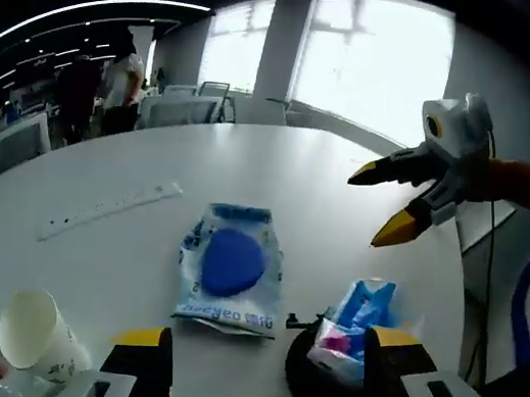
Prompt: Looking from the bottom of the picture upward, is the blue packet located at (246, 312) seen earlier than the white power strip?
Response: yes

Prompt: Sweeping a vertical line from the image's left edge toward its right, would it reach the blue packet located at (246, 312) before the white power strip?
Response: no

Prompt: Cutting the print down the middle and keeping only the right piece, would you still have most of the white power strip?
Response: no

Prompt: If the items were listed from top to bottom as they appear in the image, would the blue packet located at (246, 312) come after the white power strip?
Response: yes

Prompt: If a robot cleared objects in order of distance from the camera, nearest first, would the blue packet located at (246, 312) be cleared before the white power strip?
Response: yes

